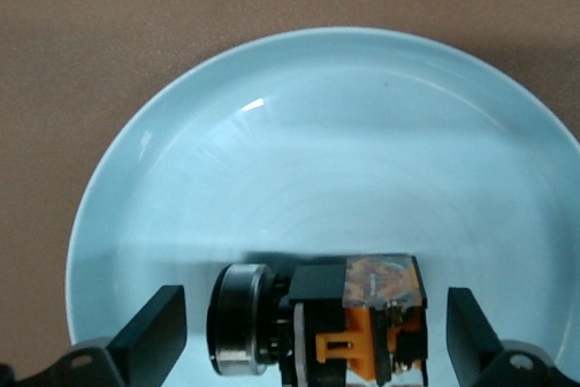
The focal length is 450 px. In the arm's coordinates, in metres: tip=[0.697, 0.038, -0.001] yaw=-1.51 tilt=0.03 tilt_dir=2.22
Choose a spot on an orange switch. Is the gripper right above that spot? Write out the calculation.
Orange switch: pixel (338, 336)
Spot straight below the gripper: (316, 311)
Error right in the picture ≈ 0.011 m
Error up in the picture ≈ 0.010 m, after correcting for the viewing angle (in raw pixels, the point is below the landing spot)
Picture right, in the arm's axes = (cos(yaw), sin(yaw)) = (cos(-1.51), sin(-1.51)) = (0.061, -0.998)
Picture up, in the arm's axes = (-sin(yaw), cos(yaw)) = (0.998, 0.061)
Move = error right × picture right + error up × picture up = 0.011 × (0.061, -0.998) + 0.010 × (0.998, 0.061) = (0.011, -0.010) m
Target = tip + move = (0.697, 0.038) + (0.011, -0.010) = (0.708, 0.028) m
Distance to move = √(0.011² + (-0.010)²) = 0.015 m
Lined up (within 0.02 m)? 0.015 < 0.02, so yes
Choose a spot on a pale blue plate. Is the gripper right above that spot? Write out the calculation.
Pale blue plate: pixel (352, 92)
Spot straight below the gripper: (316, 311)
Error right in the picture ≈ 0.015 m
Error up in the picture ≈ 0.080 m
Picture right, in the arm's axes = (cos(yaw), sin(yaw)) = (cos(-1.51), sin(-1.51)) = (0.061, -0.998)
Picture up, in the arm's axes = (-sin(yaw), cos(yaw)) = (0.998, 0.061)
Move = error right × picture right + error up × picture up = 0.015 × (0.061, -0.998) + 0.080 × (0.998, 0.061) = (0.081, -0.010) m
Target = tip + move = (0.697, 0.038) + (0.081, -0.010) = (0.778, 0.028) m
Distance to move = √(0.081² + (-0.010)²) = 0.082 m
Lined up (within 0.02 m)? 0.082 ≥ 0.02, so no
